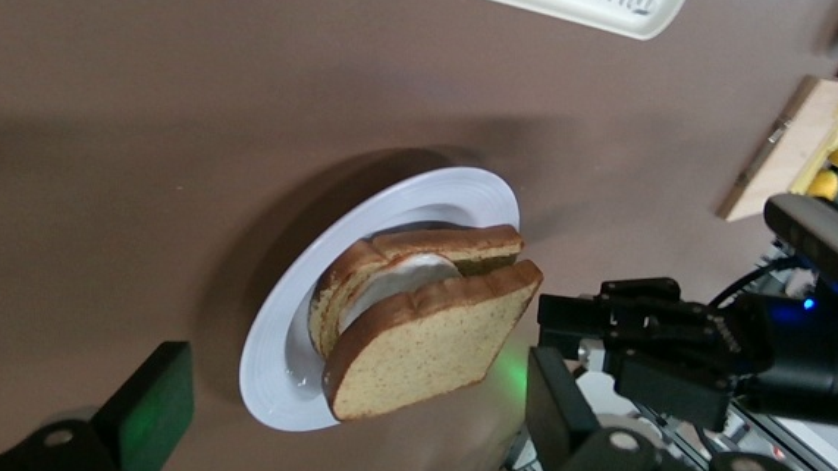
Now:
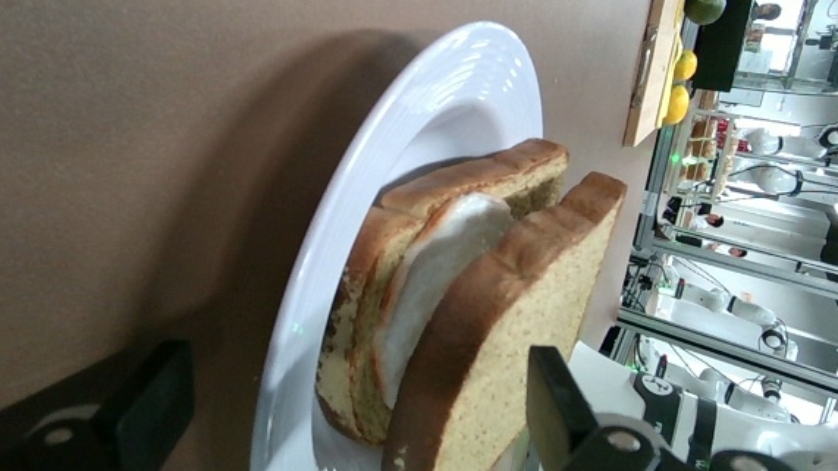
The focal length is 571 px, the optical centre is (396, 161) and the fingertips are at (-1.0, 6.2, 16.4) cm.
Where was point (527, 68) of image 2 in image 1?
[503, 188]
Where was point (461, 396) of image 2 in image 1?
[359, 359]
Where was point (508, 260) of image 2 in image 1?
[415, 301]
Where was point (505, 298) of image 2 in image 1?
[393, 321]
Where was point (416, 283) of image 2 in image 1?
[372, 292]
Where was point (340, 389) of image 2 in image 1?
[315, 329]
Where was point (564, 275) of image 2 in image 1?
[457, 319]
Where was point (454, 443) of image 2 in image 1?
[356, 382]
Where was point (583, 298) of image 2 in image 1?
[496, 336]
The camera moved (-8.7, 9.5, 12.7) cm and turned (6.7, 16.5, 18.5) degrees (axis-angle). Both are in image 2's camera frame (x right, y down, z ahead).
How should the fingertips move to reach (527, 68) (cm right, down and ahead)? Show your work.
Match in image 1: (503, 188)
Lens distortion: small
Corrected for the turn = (503, 188) rotated by (-6.7, -16.5, -18.5) degrees = (354, 245)
Disparity in y = 245 - 68 = 177 px
Pixels from centre = 245 - 161 = 84 px
Depth = (focal length * move down - pixels from centre * move ahead) / disparity = (571 * 9.5 - 84 * 12.7) / 177 = (5424.5 - 1066.8) / 177 = 4357.7 / 177 = 24.6 cm
Right of the camera = (x - centre x) * depth / focal length = (527 - 396) * 24.6 / 571 = 5.6 cm
Down from the camera = (y - centre y) * depth / focal length = (68 - 161) * 24.6 / 571 = -4.0 cm
Offset = (right, down, depth) - fingertips = (5.6, -4.0, 24.6) - (-1.0, 6.2, 16.4) = (6.6, -10.2, 8.2) cm
Is that point where the fingertips would close? no
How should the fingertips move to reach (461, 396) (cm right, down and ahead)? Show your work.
Match in image 1: (359, 359)
Lens distortion: small
Corrected for the turn = (359, 359) rotated by (-6.7, -16.5, -18.5) degrees = (268, 478)
Disparity in x = 268 - 461 = -193 px
Pixels from centre = 268 - 396 = -128 px
Depth = (focal length * move right - pixels from centre * move ahead) / disparity = (571 * (-8.7) - (-128) * 12.7) / (-193) = (-4967.7 - (-1625.6)) / (-193) = -3342.1 / (-193) = 17.3 cm
Right of the camera = (x - centre x) * depth / focal length = (461 - 396) * 17.3 / 571 = 2.0 cm
Down from the camera = (y - centre y) * depth / focal length = (396 - 161) * 17.3 / 571 = 7.1 cm
Offset = (right, down, depth) - fingertips = (2.0, 7.1, 17.3) - (-1.0, 6.2, 16.4) = (3.0, 0.9, 0.9) cm
Is that point where the fingertips would close? maybe
